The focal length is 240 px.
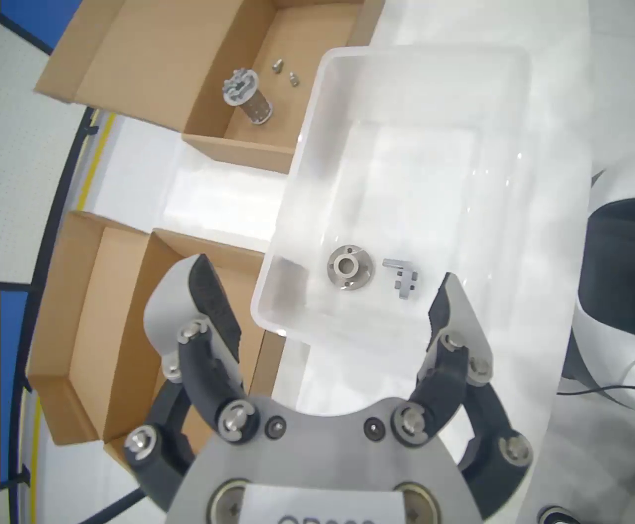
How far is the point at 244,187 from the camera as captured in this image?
1.172ft

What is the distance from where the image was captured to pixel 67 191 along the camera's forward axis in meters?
1.326

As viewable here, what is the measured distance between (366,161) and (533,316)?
9.95 inches

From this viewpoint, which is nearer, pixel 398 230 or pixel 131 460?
pixel 131 460

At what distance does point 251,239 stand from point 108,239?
27.4 cm

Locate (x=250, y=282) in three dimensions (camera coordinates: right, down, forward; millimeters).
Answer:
(-90, 26, 333)

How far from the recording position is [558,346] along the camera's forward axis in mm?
214

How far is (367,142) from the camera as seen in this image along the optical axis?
30.8 centimetres

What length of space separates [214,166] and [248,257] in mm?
209

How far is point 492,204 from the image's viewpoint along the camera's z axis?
0.254 meters

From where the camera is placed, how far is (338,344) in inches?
8.22

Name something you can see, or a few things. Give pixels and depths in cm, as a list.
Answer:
- flange (349, 266): 28.2 cm
- tray (421, 49): 21.9 cm

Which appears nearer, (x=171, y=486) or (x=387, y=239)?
(x=171, y=486)

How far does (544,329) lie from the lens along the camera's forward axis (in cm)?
22.1

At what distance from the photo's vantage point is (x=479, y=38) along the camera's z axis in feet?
0.925

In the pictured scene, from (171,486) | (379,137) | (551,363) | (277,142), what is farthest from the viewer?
(277,142)

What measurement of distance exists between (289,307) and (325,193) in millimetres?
153

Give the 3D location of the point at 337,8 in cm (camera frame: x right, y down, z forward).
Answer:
(3.7, -41.7, 36.0)
